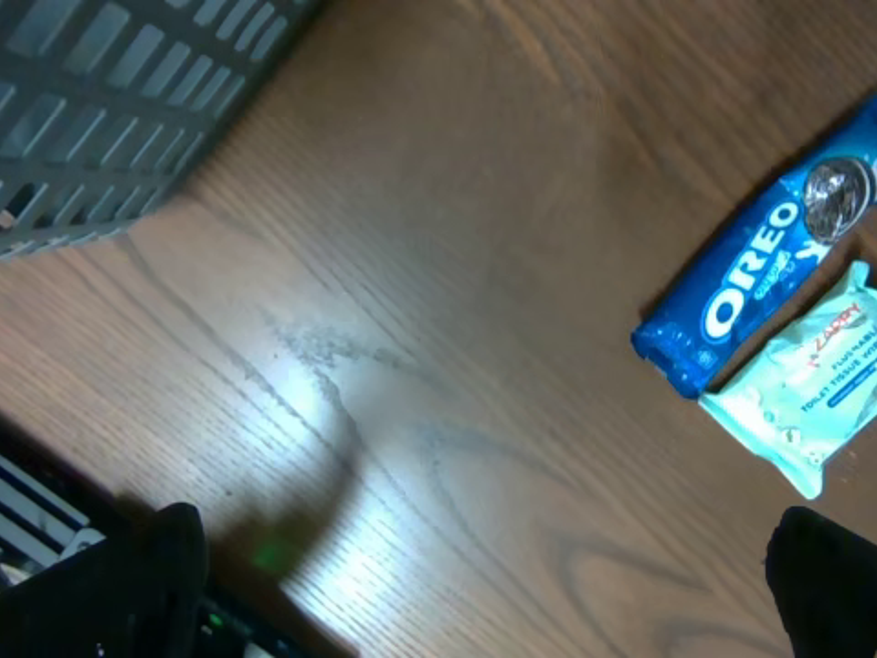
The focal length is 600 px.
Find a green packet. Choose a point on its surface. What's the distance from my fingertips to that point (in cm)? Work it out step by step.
Where the fingertips would meet: pixel (477, 540), depth: about 9.5 cm
Green packet: pixel (857, 353), depth: about 32.2 cm
Forward = object depth - fingertip depth = 32.2 - 9.5 = 22.7 cm
Right of the fingertips: about 20.6 cm
Down from the fingertips: about -2.1 cm
Straight-line distance = sqrt(forward^2 + right^2 + down^2) = sqrt(22.7^2 + 20.6^2 + (-2.1)^2) = 30.7 cm
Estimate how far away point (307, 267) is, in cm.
36.2
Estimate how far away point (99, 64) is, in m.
0.193
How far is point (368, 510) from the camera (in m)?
0.384
